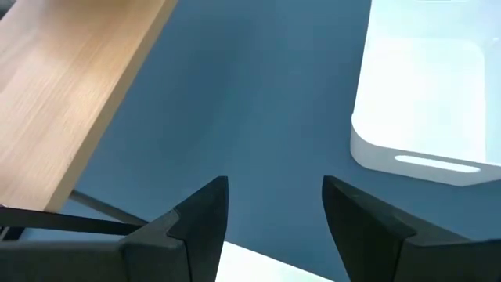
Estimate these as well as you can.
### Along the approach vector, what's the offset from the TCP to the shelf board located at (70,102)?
The shelf board located at (70,102) is 100 millimeters ahead.

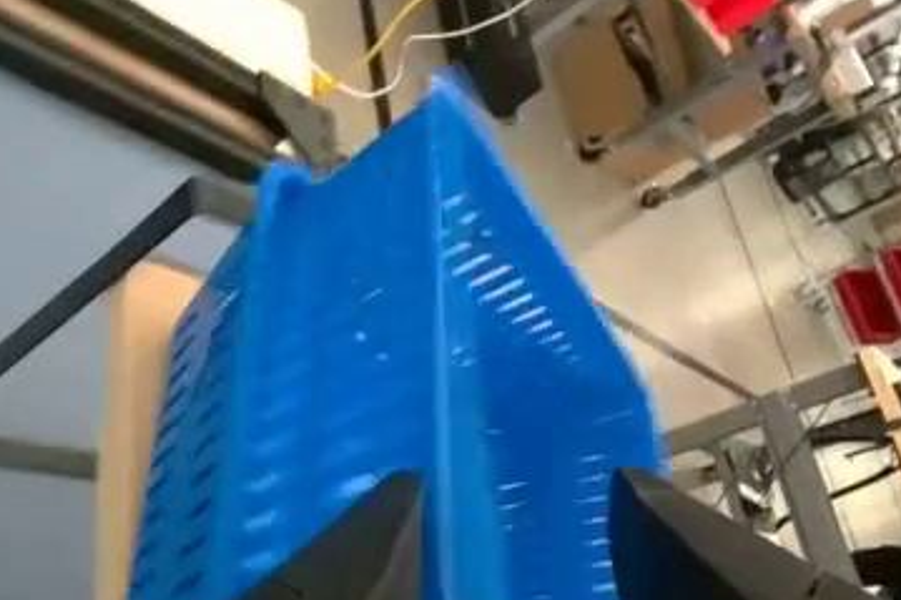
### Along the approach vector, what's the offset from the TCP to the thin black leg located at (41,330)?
The thin black leg located at (41,330) is 125 millimeters ahead.

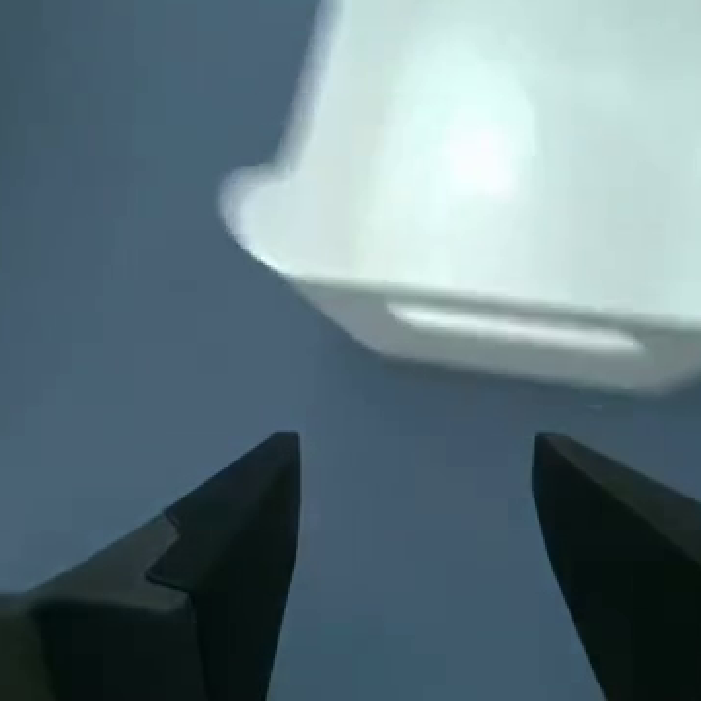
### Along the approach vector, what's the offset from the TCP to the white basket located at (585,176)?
The white basket located at (585,176) is 138 millimeters ahead.

